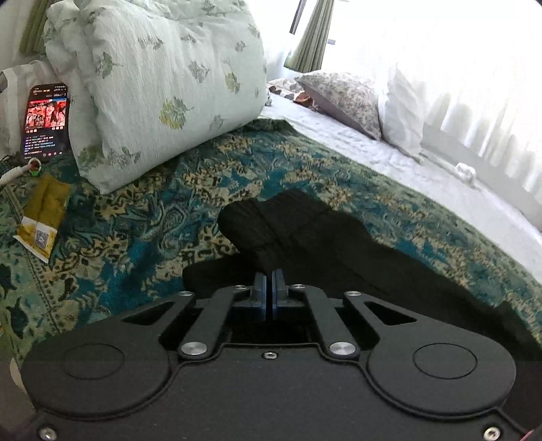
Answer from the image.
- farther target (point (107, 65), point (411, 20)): point (411, 20)
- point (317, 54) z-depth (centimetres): 137.4
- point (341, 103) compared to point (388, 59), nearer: point (341, 103)
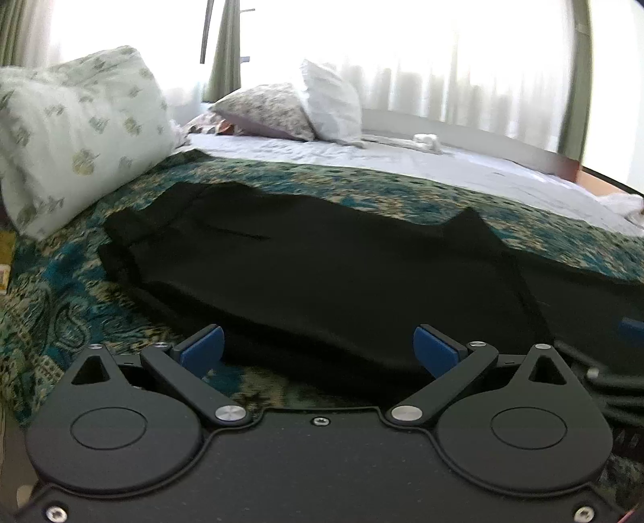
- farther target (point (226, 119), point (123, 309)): point (226, 119)
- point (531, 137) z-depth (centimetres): 140.9
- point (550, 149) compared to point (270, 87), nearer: point (270, 87)
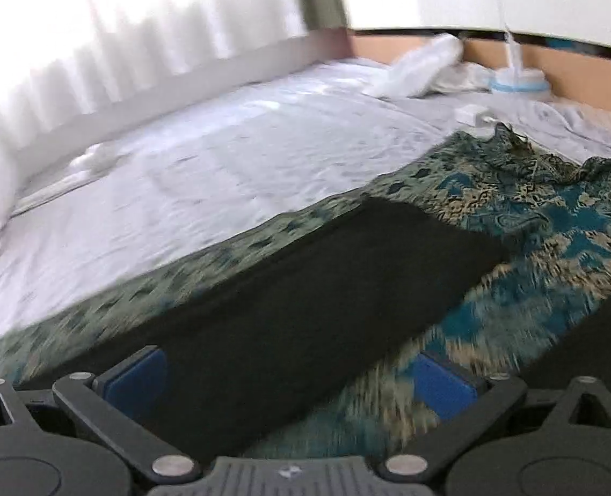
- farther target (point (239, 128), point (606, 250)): point (239, 128)
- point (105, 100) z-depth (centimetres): 132.6
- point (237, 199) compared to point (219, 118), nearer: point (237, 199)
